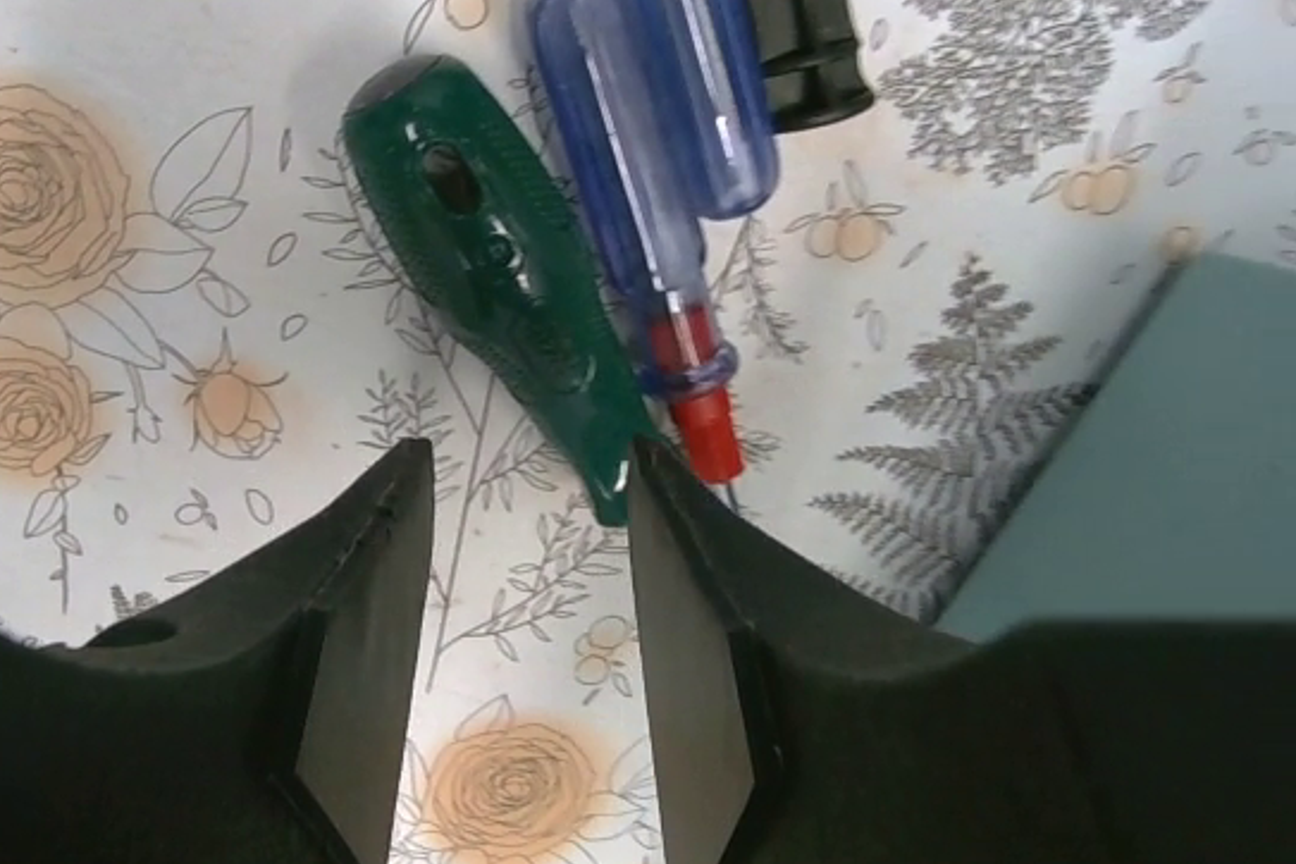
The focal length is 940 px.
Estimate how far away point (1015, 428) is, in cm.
21.9
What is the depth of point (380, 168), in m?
0.155
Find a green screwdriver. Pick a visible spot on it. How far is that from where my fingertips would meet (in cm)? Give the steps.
Where the fingertips would meet: pixel (529, 458), depth ≈ 14.9 cm
Green screwdriver: pixel (476, 220), depth ≈ 15.5 cm
Ahead = object depth - fingertip depth = 15.5 - 14.9 = 0.6 cm
Right of the fingertips ≈ -0.9 cm
Down from the fingertips ≈ -3.8 cm
Total distance = √(ahead² + right² + down²) = √(0.6² + (-0.9)² + (-3.8)²) = 4.0 cm
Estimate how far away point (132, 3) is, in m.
0.162
